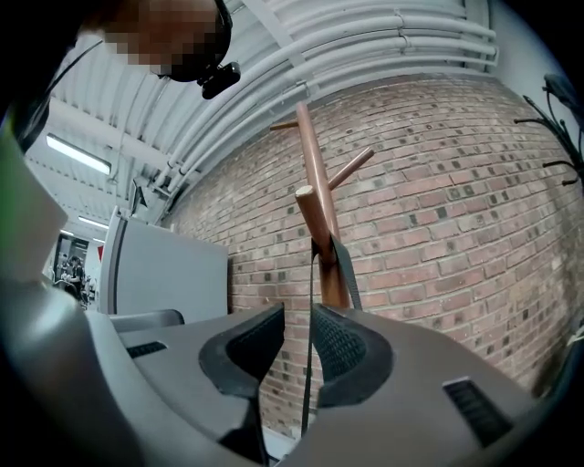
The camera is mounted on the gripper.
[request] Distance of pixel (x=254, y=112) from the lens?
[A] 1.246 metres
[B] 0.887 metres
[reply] [B] 0.887 metres
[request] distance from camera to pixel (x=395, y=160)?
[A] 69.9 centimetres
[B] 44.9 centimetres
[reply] [B] 44.9 centimetres
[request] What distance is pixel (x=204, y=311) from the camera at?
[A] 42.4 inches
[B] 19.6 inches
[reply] [B] 19.6 inches
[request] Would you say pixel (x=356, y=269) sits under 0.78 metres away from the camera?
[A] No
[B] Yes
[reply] [B] Yes
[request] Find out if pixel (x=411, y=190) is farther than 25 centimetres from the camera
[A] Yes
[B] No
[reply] [A] Yes
